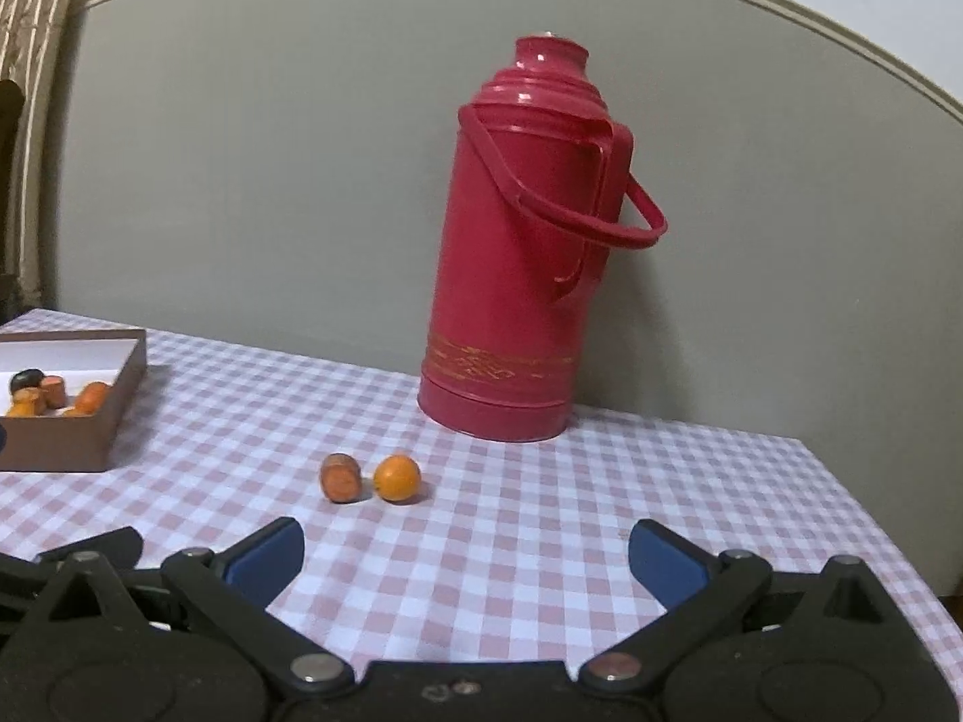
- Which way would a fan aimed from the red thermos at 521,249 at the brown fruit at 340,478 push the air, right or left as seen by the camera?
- Left.
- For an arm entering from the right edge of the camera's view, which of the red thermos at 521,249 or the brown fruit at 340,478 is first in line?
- The red thermos.
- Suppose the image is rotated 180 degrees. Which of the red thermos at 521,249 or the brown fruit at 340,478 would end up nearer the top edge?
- The brown fruit.
